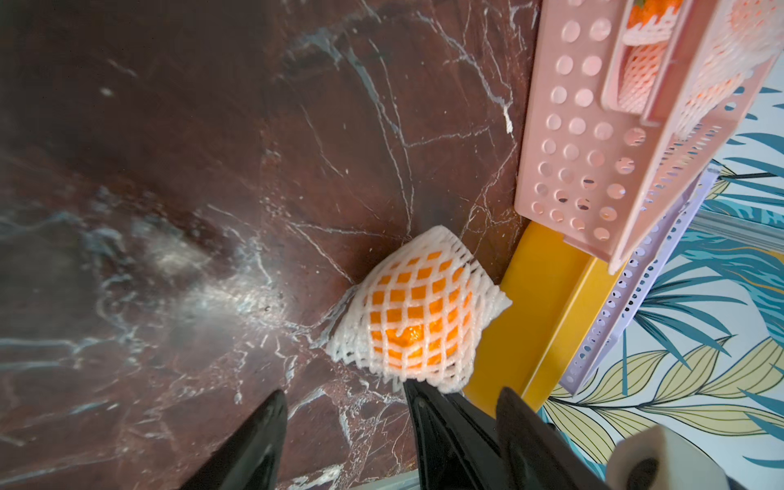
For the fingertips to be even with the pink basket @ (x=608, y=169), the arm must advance 9.5cm.
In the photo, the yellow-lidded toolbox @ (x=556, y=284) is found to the right of the gripper.
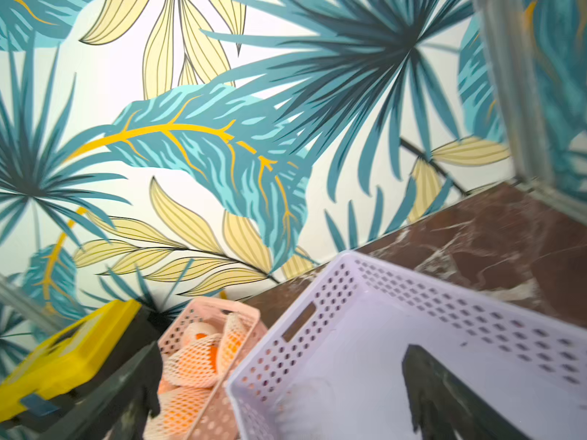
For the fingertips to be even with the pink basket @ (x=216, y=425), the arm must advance 12.1cm.
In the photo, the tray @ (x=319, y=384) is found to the right of the gripper.
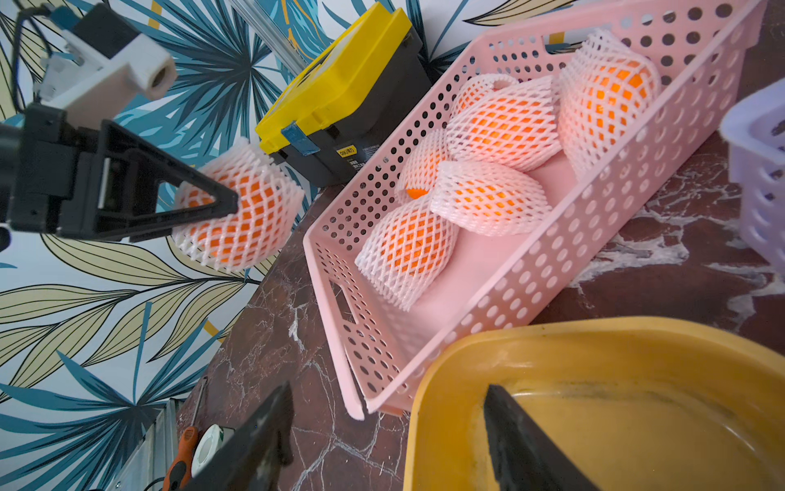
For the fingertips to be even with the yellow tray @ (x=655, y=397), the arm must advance 3.8cm.
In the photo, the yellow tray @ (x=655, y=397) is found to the right of the gripper.
